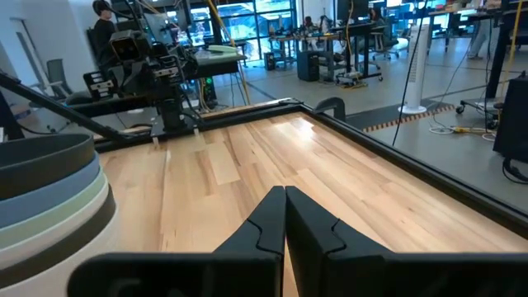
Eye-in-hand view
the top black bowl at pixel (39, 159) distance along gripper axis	9.7 centimeters
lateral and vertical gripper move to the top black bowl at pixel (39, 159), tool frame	18.6 centimeters left / 2.4 centimeters down
